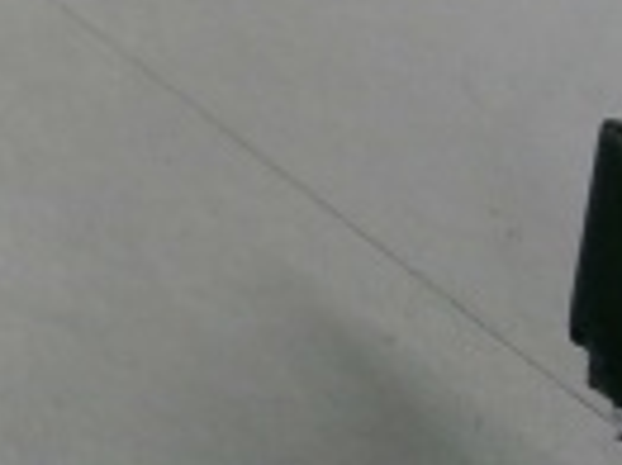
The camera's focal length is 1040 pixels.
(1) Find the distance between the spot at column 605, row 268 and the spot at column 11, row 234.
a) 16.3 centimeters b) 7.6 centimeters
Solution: b)
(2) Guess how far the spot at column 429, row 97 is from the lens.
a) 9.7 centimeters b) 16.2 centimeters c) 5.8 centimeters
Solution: b)
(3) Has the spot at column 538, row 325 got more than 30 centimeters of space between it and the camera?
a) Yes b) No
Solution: b)
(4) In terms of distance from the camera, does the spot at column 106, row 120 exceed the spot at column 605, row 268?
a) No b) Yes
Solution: b)
